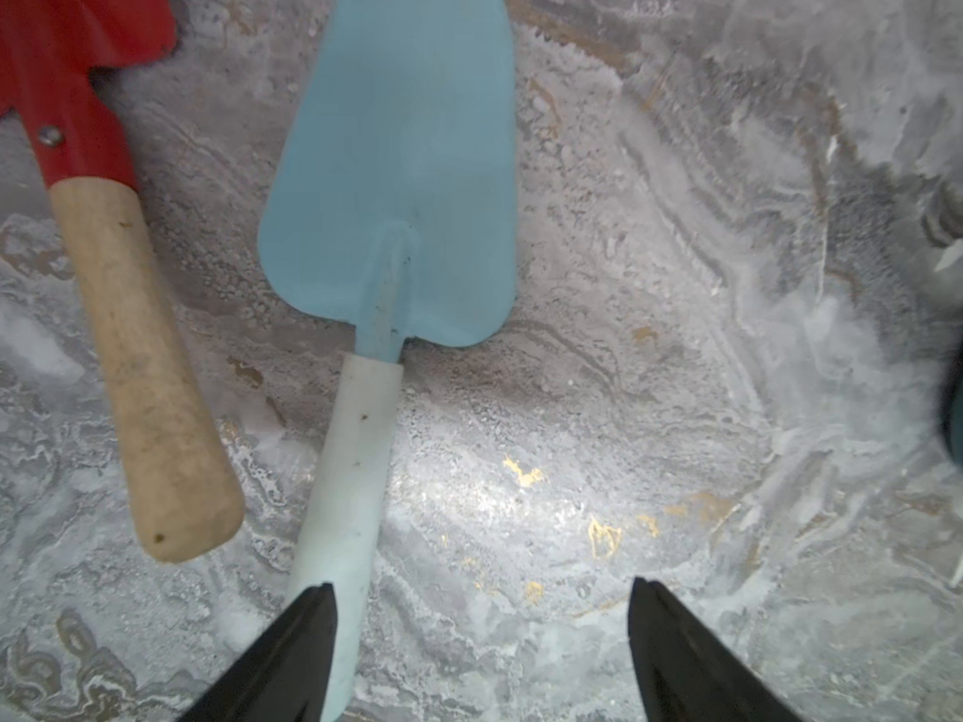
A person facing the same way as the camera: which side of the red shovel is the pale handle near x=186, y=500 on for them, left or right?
right
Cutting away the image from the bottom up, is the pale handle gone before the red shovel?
yes
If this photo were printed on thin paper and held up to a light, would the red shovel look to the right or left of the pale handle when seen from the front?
left
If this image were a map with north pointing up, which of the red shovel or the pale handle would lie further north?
the red shovel
